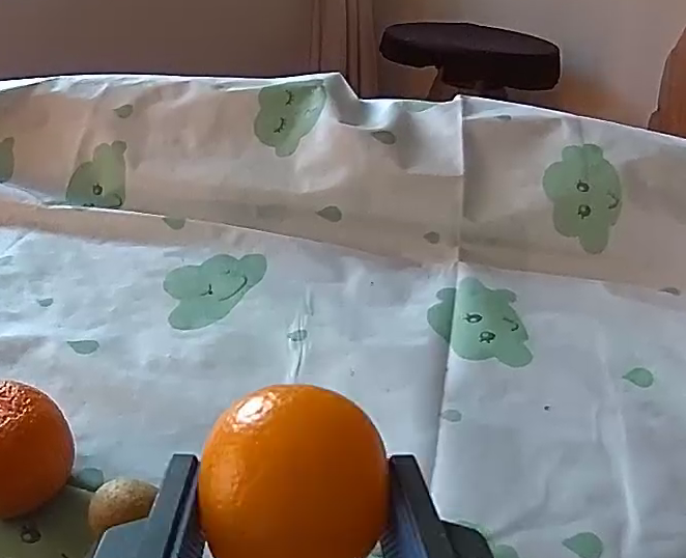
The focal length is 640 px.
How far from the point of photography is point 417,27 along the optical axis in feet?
6.915

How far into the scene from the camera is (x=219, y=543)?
100 mm

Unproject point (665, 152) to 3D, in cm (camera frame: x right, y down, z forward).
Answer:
(19.0, -7.5, 33.5)

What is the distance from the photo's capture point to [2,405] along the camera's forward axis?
0.173 meters

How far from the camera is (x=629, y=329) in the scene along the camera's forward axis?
277mm

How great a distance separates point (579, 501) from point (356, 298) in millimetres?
140

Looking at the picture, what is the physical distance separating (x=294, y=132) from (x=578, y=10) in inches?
84.37

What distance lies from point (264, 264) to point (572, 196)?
167 mm

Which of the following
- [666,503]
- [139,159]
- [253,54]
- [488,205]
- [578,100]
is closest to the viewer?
[666,503]

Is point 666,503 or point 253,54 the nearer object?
point 666,503

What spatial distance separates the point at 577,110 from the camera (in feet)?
7.350

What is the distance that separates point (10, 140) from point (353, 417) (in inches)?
15.19

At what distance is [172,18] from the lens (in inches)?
66.40

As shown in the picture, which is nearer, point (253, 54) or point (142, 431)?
point (142, 431)

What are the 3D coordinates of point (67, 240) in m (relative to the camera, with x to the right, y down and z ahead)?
(-0.153, -0.023, 0.332)

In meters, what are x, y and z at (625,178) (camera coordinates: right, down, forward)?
(0.157, -0.056, 0.326)

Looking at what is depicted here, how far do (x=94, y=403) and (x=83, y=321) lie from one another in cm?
5.9

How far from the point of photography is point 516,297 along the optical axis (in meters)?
0.296

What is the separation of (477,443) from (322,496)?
126mm

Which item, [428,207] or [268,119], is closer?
[428,207]

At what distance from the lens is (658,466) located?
8.07 inches

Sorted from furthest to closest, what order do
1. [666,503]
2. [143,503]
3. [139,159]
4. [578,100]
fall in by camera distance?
[578,100], [139,159], [666,503], [143,503]

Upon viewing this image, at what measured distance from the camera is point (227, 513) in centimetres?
9.9
